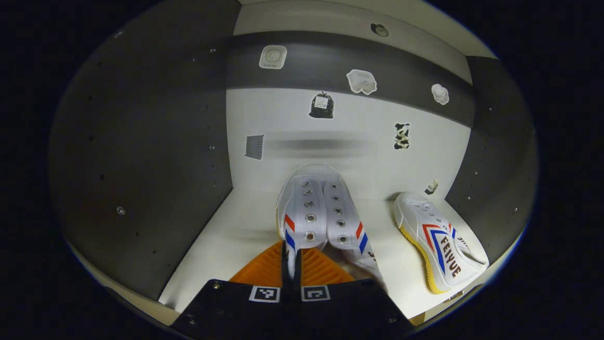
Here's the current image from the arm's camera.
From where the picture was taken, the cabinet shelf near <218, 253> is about 0.159 metres away.
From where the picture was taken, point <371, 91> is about 0.186 metres away.
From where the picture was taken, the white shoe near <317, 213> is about 0.146 metres away.
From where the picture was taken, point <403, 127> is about 0.211 metres away.
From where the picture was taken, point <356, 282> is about 0.066 metres away.
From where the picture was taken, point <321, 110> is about 0.208 metres away.
